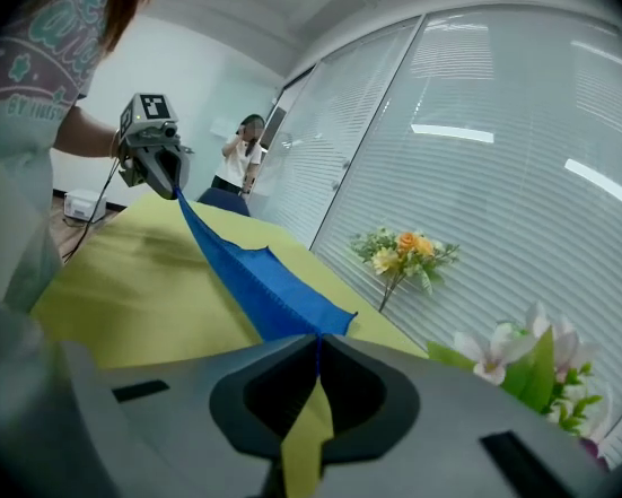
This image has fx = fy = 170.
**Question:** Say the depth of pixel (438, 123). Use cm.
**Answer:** about 36.1cm

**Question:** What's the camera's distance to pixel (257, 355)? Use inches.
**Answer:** about 2.9in

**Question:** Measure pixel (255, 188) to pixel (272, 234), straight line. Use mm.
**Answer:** about 1011mm

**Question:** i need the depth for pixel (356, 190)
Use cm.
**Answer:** about 57.1cm

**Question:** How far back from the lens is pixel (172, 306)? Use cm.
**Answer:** about 16.5cm

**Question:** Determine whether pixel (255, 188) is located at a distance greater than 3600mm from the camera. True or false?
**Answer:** false

